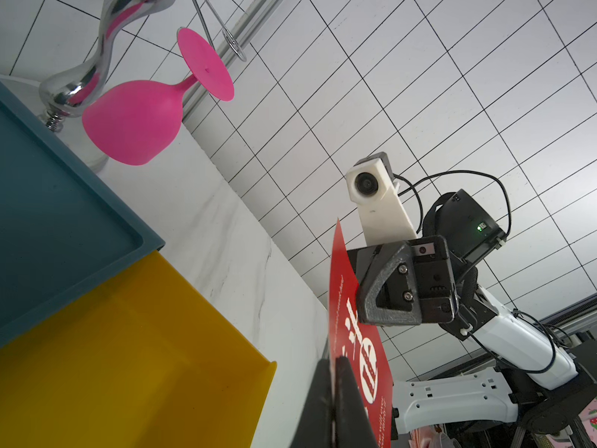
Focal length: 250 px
- Does point (x=284, y=333) lie farther from the camera than point (x=378, y=198)? True or false?
- True
- Does point (x=363, y=35) lie farther from the camera than point (x=77, y=86)? True or false?
- True
- Does point (x=532, y=310) lie farther from the camera than point (x=347, y=351)? True or false?
- True
- How long would a straight line from point (x=216, y=158) to point (x=347, y=351) be? I need it in centimetres. No need to be exact. Don't use digits.
- Seventy centimetres
